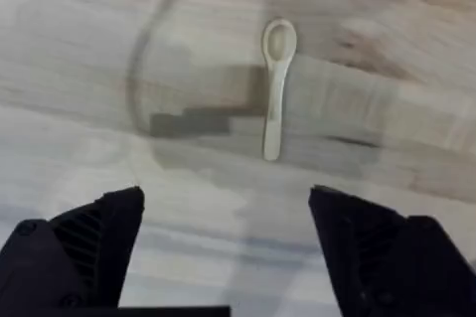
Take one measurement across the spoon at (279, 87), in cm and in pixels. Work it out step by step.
Real size ~ 11.1 cm
Edge pixels: (279, 19), (279, 157)
Size in the image = 157 - 19 = 138 px
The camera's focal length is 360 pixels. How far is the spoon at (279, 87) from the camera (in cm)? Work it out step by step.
Distance = focal length * real size / size in the image = 360 * 11.1 / 138 = 29.0 cm
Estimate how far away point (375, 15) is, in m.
0.274
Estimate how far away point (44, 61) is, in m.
0.277
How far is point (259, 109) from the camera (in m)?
0.299
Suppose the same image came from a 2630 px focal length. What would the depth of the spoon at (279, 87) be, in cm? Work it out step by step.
Distance = focal length * real size / size in the image = 2630 * 11.1 / 138 = 211.5 cm
